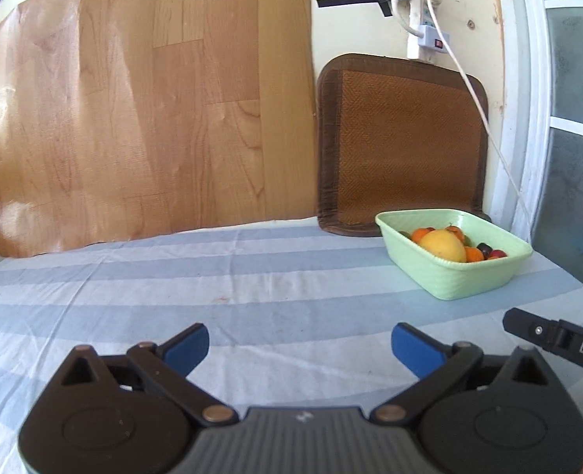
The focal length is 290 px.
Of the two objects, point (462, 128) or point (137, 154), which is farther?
point (462, 128)

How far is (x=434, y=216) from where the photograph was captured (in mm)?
407

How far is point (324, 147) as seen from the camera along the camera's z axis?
0.473m

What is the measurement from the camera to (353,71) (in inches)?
16.23

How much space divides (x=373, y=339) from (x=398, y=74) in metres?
0.427

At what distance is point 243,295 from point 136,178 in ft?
1.066

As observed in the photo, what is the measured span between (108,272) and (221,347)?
24.4 cm

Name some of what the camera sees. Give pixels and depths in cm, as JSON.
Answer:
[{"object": "light green tub", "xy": [465, 276], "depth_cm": 25.0}, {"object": "wooden board", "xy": [139, 117], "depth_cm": 42.2}, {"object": "big yellow fruit", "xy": [444, 245], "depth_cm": 27.8}]

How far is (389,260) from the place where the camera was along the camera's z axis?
369 mm

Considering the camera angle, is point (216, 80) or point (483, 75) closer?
point (216, 80)

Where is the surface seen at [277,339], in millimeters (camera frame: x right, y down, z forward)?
(-13, 87, 239)

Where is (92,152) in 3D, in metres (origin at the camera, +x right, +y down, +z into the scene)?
(-0.364, -0.160, 0.428)

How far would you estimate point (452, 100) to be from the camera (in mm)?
454

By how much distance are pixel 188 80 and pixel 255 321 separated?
39.3 centimetres

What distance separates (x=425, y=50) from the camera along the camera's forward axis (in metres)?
0.397

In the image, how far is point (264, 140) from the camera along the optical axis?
18.48 inches

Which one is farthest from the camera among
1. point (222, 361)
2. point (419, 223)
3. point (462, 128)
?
point (462, 128)

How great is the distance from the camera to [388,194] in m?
0.521
